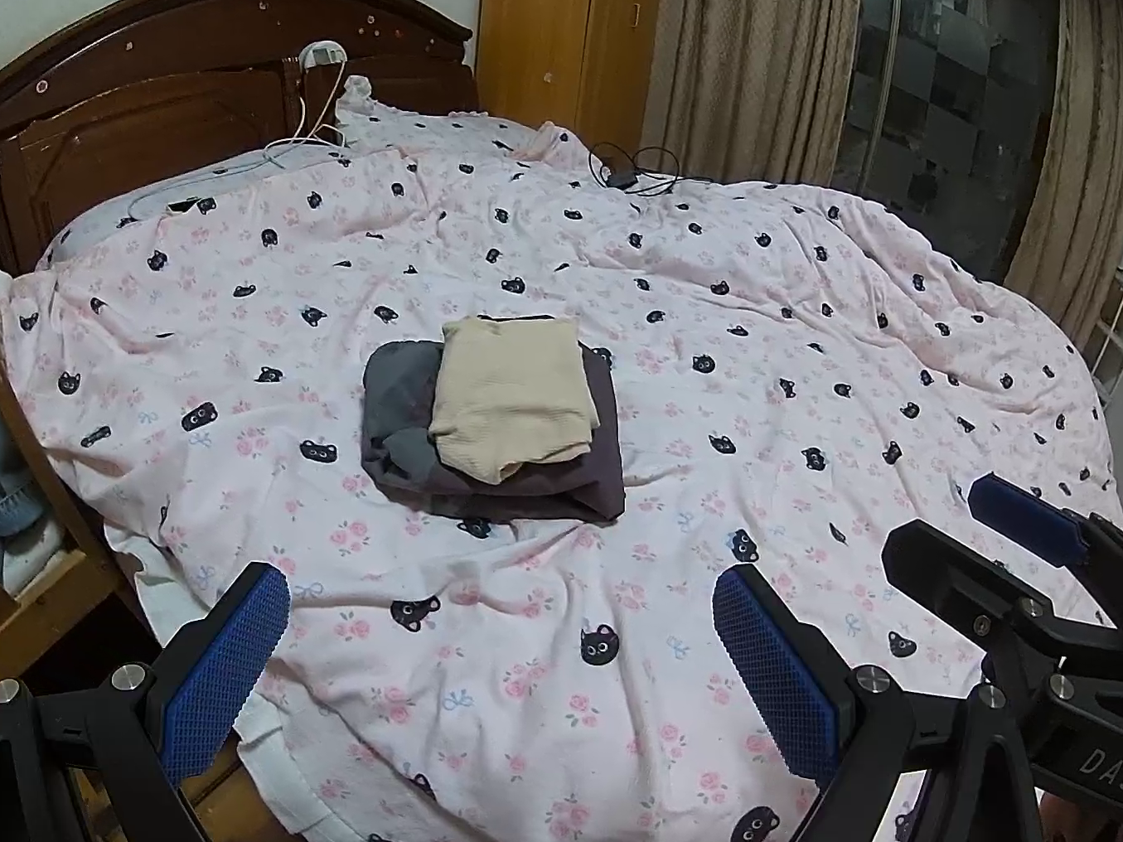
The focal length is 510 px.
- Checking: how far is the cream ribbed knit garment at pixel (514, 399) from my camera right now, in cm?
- About 36.3 cm from the camera.
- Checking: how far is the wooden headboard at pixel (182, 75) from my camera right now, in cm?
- About 71.7 cm from the camera.
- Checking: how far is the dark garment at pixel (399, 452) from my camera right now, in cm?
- About 36.0 cm from the camera.
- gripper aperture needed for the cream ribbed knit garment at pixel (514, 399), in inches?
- It's about 4.5 in across.
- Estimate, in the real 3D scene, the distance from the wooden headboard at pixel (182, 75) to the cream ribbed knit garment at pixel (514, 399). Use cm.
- About 103.0 cm, straight-line.
